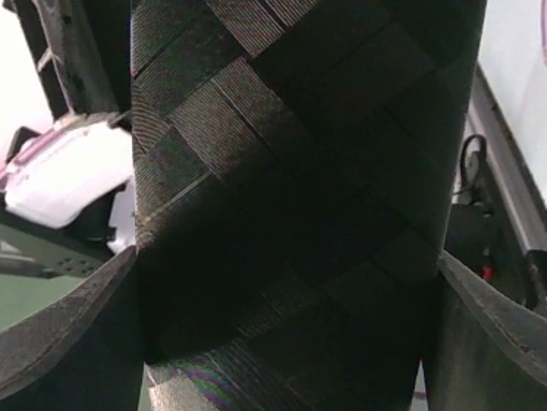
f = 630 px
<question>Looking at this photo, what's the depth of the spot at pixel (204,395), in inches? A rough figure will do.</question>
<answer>Roughly 5 inches</answer>
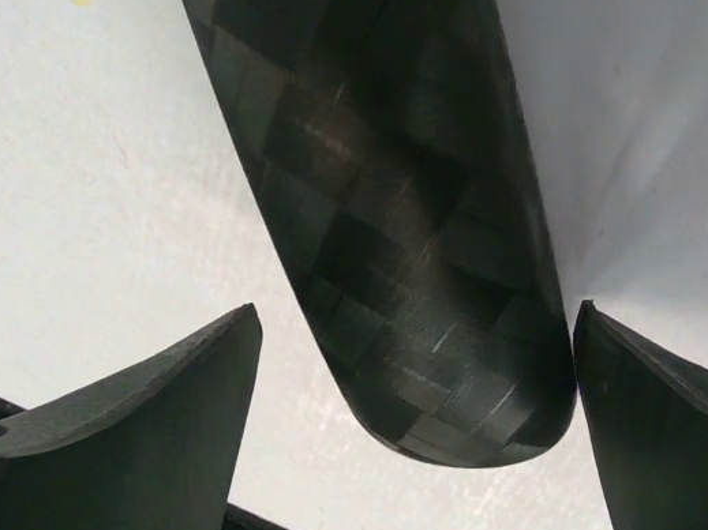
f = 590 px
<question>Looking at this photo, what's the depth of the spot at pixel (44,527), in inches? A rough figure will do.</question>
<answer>Roughly 3 inches</answer>
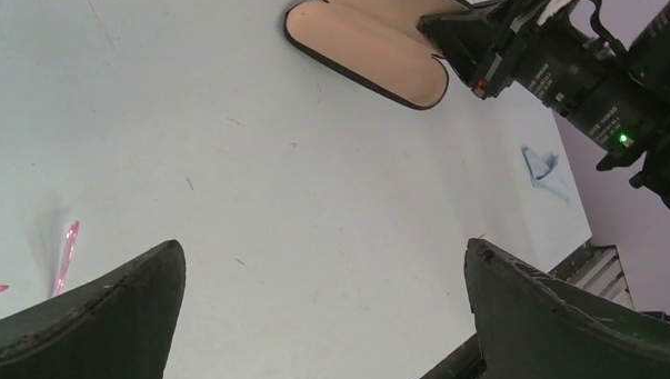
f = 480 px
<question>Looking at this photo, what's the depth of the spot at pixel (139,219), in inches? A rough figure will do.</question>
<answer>Roughly 13 inches</answer>
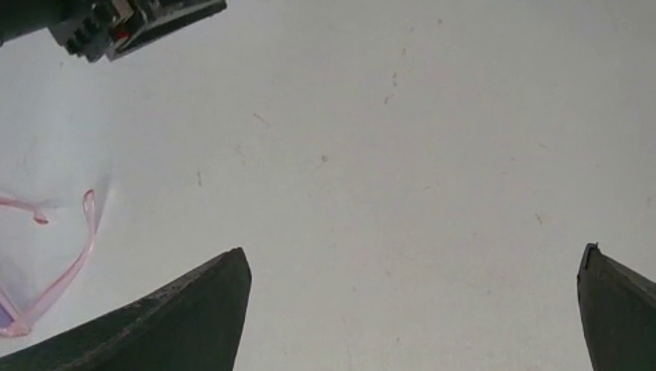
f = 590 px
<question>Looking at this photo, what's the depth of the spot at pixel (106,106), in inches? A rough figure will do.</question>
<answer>Roughly 19 inches</answer>
